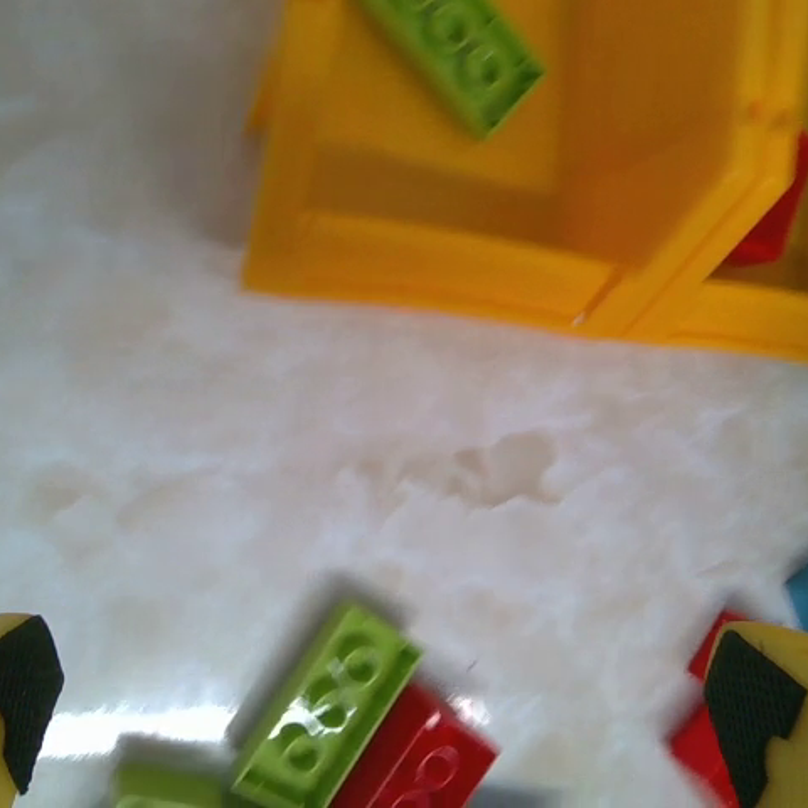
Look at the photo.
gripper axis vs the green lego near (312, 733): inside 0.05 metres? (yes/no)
No

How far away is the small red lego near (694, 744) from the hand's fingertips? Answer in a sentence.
The small red lego near (694, 744) is 0.240 metres away.

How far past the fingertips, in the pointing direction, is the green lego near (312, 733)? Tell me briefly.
0.074 metres.

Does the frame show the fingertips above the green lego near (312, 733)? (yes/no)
Yes.

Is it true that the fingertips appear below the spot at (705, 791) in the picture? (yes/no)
No.

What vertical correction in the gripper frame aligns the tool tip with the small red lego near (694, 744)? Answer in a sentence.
In the gripper frame, the vertical correction needed to align with the small red lego near (694, 744) is 0.168 metres down.

